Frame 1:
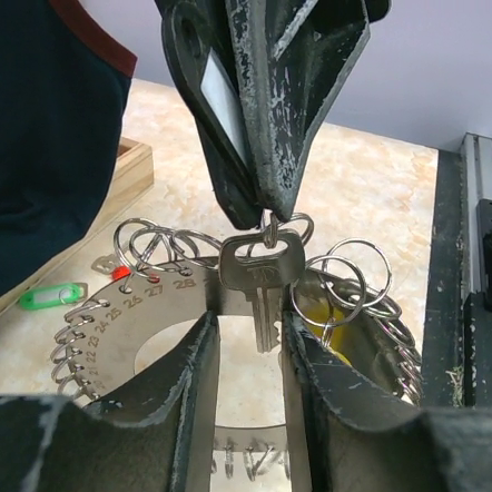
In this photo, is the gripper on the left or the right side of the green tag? Right.
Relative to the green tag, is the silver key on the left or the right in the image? Right.
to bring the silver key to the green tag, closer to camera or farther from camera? Farther.
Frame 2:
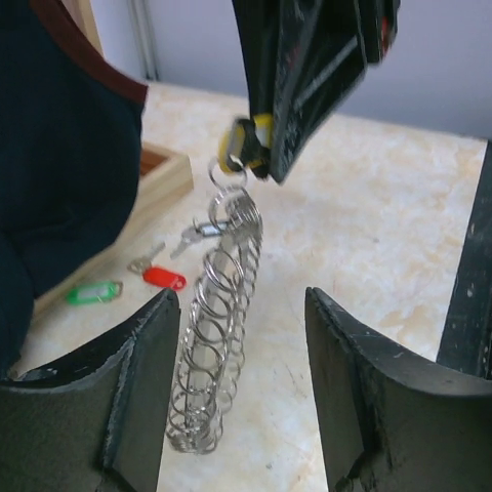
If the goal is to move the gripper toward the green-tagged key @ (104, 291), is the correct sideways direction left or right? Left.
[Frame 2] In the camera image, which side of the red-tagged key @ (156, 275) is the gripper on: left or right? Right.
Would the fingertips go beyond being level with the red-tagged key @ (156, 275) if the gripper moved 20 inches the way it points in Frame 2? Yes.
